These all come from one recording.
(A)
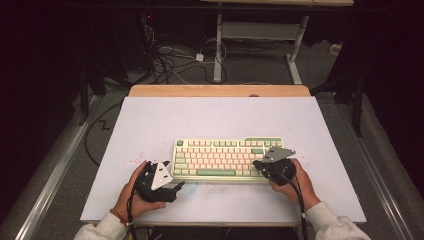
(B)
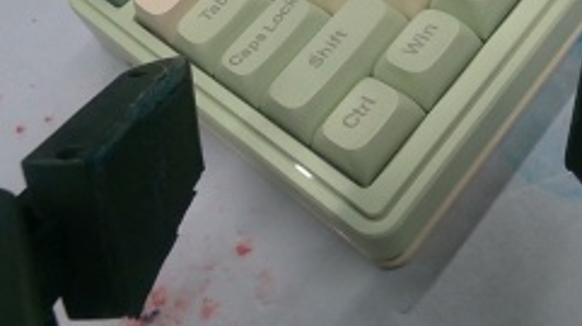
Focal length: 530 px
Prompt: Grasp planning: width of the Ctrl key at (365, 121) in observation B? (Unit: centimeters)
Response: 2.2 centimetres

